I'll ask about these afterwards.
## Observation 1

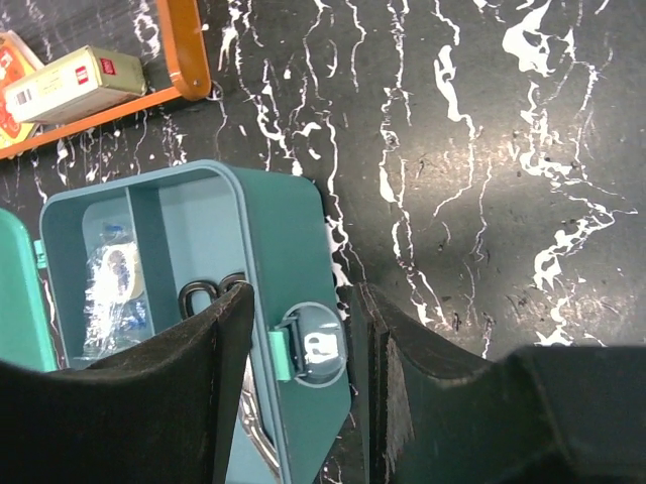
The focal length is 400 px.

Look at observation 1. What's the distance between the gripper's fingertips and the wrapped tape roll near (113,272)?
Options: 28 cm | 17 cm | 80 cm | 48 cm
17 cm
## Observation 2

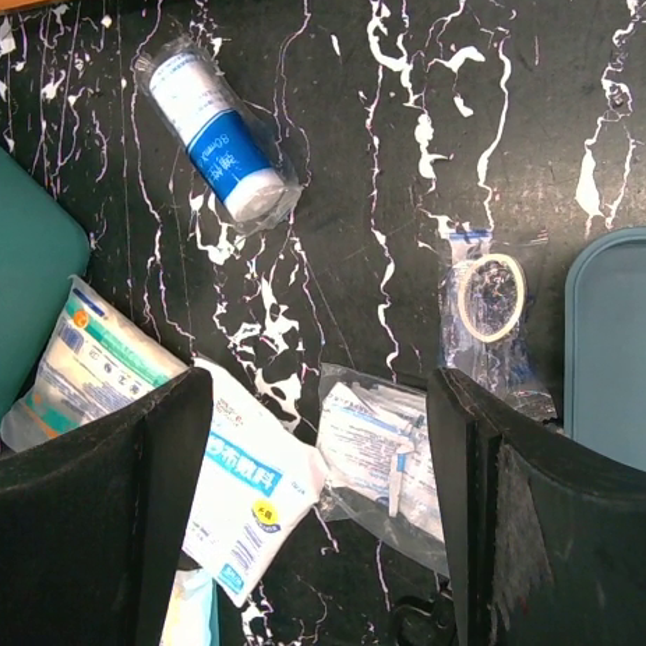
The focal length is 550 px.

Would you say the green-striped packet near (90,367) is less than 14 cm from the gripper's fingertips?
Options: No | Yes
No
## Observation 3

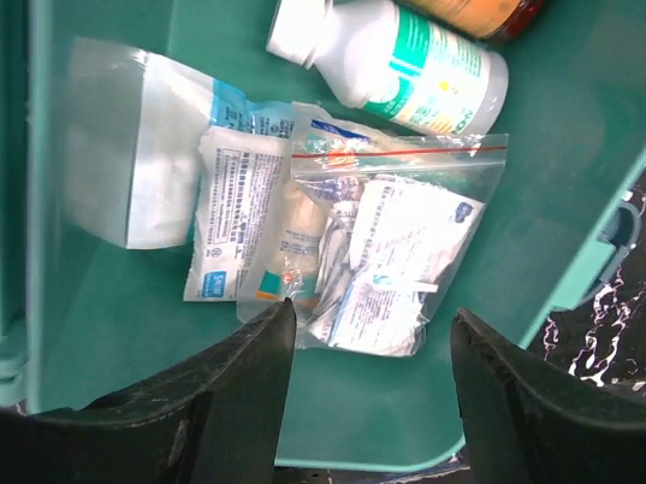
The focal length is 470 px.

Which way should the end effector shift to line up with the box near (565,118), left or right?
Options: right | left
right
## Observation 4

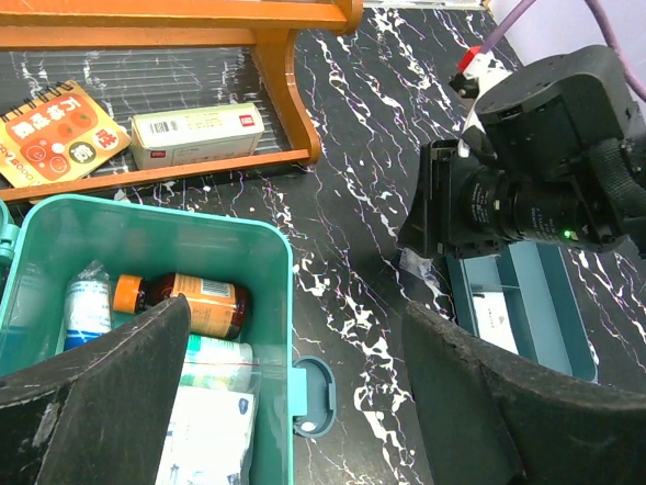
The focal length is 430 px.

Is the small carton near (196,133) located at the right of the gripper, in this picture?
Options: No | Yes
No
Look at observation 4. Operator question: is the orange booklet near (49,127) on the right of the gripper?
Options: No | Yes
No
